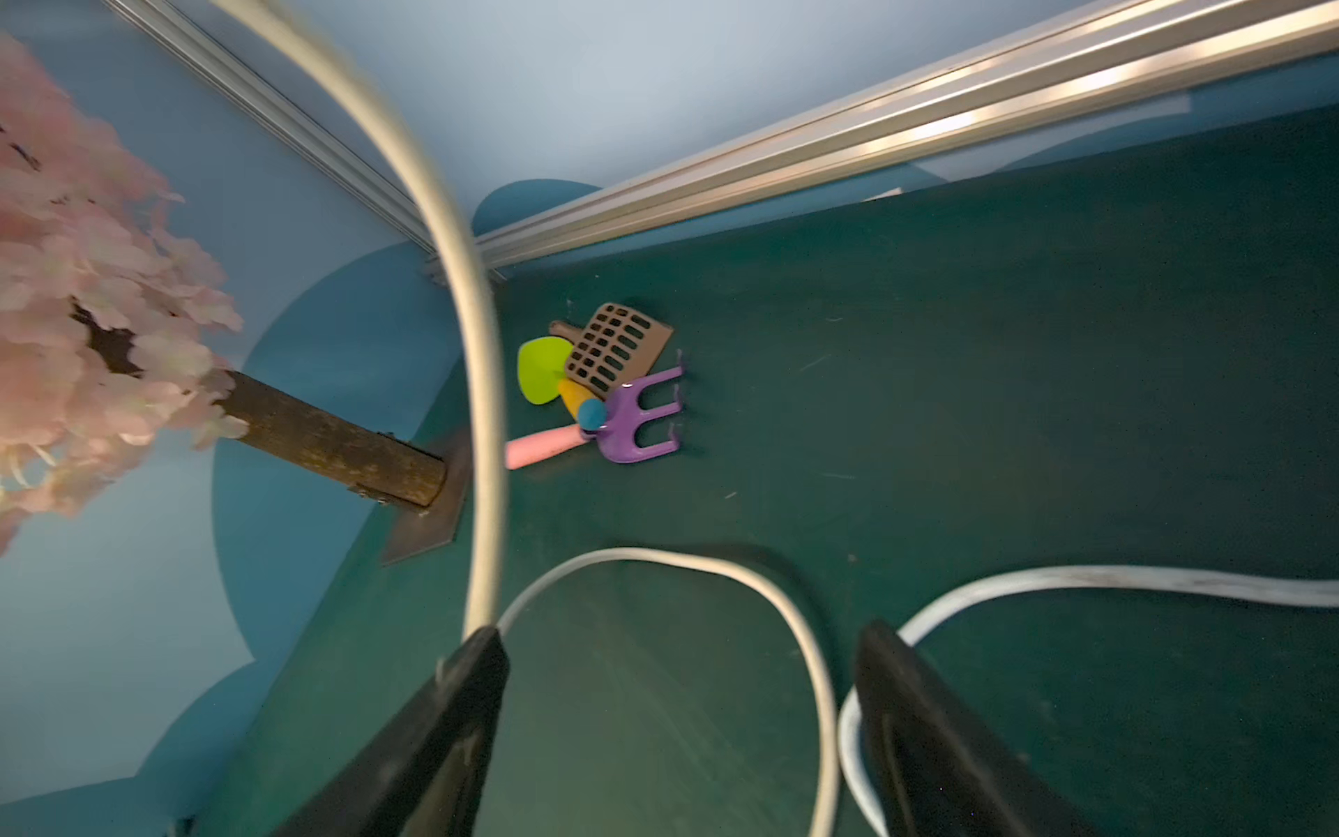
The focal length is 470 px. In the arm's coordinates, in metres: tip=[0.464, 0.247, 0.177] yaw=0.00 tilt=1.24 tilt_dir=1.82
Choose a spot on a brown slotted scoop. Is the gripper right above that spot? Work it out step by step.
Brown slotted scoop: pixel (621, 341)
Spot straight below the gripper: (896, 742)
Gap right in the image ≈ -0.154 m
Gap up in the image ≈ 0.290 m
Image right, in the arm's axes = (cos(yaw), sin(yaw)) = (cos(0.00), sin(0.00)) = (1.000, 0.000)
Image up, in the arm's axes = (-sin(yaw), cos(yaw)) = (0.000, 1.000)
Move = gap right · image right + gap up · image up = -0.154 · (1.000, 0.000) + 0.290 · (0.000, 1.000) = (-0.154, 0.290) m
Goal = tip + move = (0.464, 0.247) + (-0.154, 0.290) = (0.310, 0.537) m
Length of the move = √((-0.154)² + 0.290²) = 0.328 m
Lined up (within 0.02 m)? 0.328 ≥ 0.02, so no
